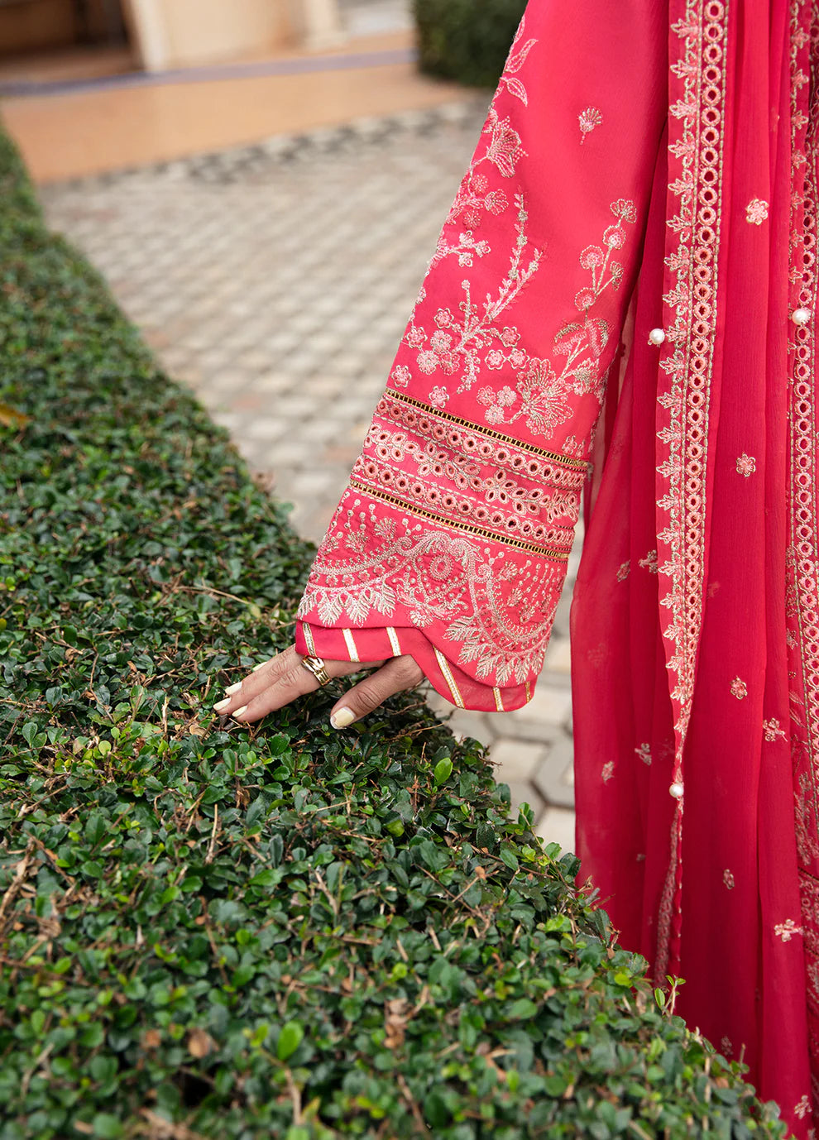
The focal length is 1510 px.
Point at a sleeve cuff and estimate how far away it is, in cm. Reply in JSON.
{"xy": [423, 658], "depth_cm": 110.9}
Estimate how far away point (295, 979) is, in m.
0.967
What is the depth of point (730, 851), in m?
1.189
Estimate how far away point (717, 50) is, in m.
1.049
